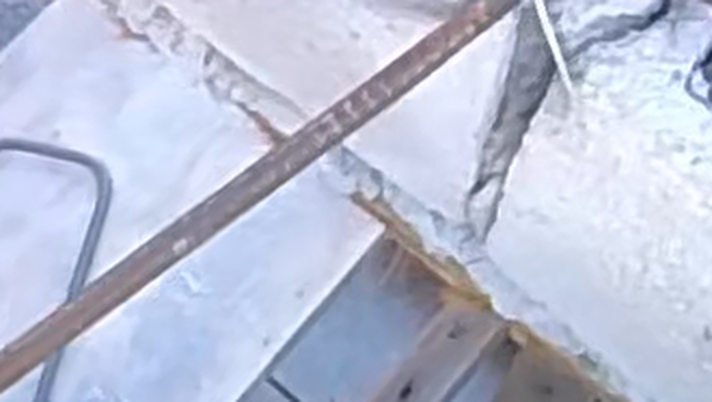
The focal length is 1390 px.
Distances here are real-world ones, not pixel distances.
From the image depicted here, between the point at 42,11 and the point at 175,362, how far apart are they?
0.372 metres

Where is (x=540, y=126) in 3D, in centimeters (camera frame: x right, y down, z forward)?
(6.3, -2.5, 47.8)

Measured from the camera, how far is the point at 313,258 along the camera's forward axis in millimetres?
1288

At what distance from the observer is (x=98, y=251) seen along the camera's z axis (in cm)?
126.4

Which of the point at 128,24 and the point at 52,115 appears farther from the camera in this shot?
the point at 52,115

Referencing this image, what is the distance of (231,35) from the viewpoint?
625mm

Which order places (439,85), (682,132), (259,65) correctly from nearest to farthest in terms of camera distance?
(682,132)
(439,85)
(259,65)

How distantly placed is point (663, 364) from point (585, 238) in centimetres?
7.9

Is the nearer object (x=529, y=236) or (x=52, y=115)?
(x=529, y=236)

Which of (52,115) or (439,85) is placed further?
(52,115)

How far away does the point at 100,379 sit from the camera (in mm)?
1222

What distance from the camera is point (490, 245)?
593 millimetres

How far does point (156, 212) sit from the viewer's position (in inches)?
50.51

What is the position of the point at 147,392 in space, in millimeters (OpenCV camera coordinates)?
(-185, 169, 1216)

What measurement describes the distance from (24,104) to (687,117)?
99.9 cm

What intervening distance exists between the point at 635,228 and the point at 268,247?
33.31 inches

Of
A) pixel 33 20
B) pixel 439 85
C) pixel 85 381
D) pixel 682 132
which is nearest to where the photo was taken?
pixel 682 132

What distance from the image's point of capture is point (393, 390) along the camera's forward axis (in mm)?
1263

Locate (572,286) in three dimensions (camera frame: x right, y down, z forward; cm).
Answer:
(8.8, 3.5, 56.6)

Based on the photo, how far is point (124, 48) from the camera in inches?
52.72

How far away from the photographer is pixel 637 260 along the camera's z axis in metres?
0.497

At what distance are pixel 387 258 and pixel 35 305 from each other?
172.9cm

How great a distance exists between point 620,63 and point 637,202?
0.052m
